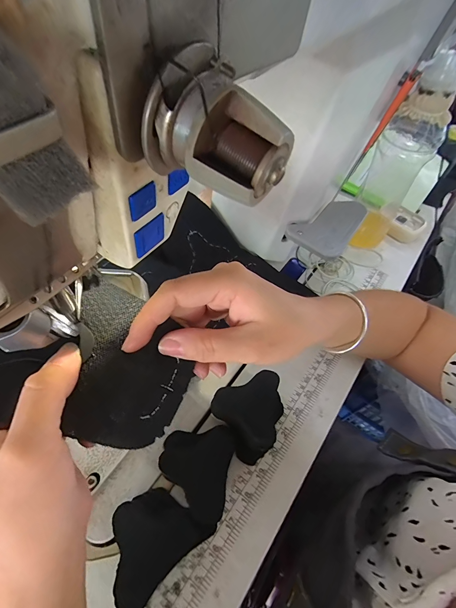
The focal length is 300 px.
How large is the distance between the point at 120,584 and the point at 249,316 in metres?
0.242

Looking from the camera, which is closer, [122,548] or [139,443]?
[139,443]

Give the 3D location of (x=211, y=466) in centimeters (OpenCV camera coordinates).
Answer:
(-1.6, 15.4, 28.3)

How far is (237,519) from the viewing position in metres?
0.283

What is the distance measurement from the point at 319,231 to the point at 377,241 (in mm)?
192

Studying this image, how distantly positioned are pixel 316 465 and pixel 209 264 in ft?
1.072

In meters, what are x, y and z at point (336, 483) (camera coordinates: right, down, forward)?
(0.149, 0.248, 0.409)

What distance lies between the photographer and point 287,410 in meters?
0.340

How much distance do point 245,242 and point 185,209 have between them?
9.6cm

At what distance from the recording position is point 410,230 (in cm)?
49.1

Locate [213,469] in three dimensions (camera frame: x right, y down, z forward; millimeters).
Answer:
(-14, 157, 282)

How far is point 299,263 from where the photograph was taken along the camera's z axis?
458 mm

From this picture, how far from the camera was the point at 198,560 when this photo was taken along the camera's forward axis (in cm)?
26.6

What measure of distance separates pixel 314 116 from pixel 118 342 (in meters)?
0.247

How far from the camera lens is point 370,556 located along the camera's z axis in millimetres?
242

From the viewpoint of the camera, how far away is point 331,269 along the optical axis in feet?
1.489

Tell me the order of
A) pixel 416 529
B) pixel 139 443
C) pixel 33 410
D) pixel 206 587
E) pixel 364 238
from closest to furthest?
1. pixel 33 410
2. pixel 139 443
3. pixel 416 529
4. pixel 206 587
5. pixel 364 238

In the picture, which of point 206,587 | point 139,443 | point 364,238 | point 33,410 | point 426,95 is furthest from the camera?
point 364,238

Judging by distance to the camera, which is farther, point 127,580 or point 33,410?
point 127,580

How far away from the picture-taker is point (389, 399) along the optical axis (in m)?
0.557

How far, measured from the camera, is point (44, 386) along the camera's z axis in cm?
13.9

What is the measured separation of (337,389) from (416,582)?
0.572 feet

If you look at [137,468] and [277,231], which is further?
[277,231]
